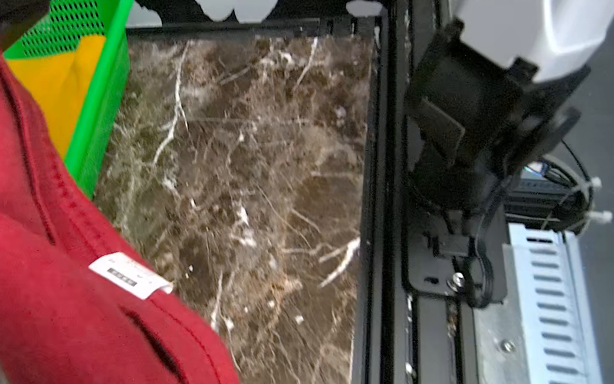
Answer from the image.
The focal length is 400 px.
Q: Depth-wise, the point at (392, 28) or the point at (3, 25): which comes first?
A: The point at (3, 25).
Q: Is the point at (557, 129) more distant from the camera than 6.9 in? Yes or no?
A: Yes.
Q: What's the depth to the point at (196, 135)? A rough figure will do.
A: 18 in.
Q: How far away from the viewer does the point at (406, 184) sit? A rough figure will do.
A: 16 in.
Q: How far is the point at (432, 230) from me, looking through this camera? A rough figure will do.
A: 15 in.
Q: Length of the straight line joining the point at (557, 129) and the point at (196, 135)? A rough figure will do.
A: 12 in.
Q: Give the depth of the point at (561, 227) relative to the camera. A rough figure will do.
A: 15 in.
